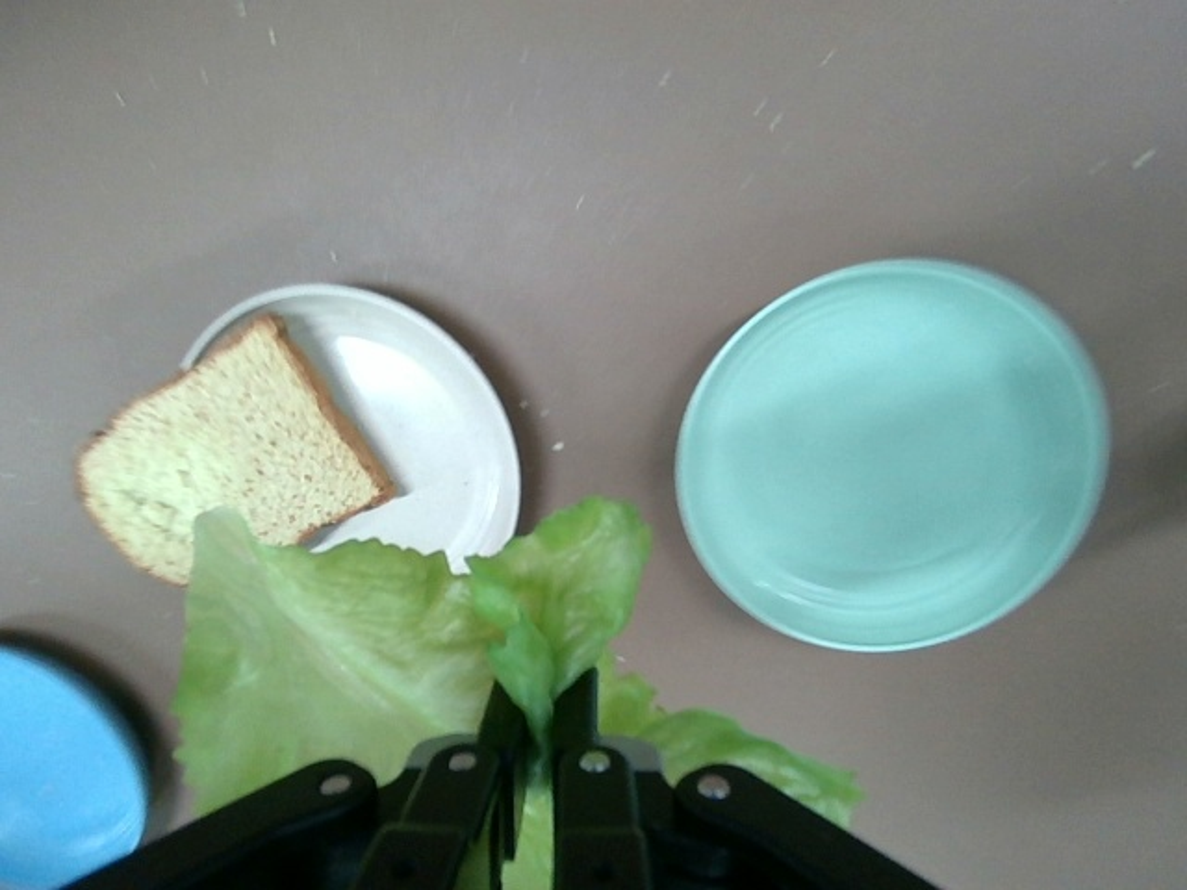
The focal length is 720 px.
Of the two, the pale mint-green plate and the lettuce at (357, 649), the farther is the pale mint-green plate.
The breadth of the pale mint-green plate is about 20.1 centimetres.
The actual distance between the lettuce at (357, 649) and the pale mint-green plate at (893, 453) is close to 29.6 centimetres.
